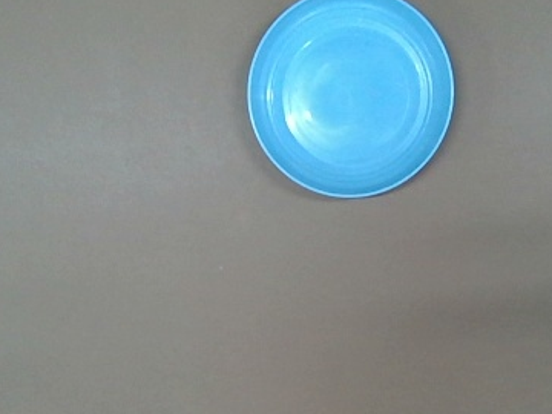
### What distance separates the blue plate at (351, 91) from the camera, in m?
0.600 m

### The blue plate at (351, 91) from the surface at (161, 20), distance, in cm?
20.3 cm

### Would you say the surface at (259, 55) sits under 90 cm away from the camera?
yes

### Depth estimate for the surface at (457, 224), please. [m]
0.601 m

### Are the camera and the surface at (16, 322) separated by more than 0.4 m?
yes

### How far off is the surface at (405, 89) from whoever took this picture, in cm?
59.4 cm

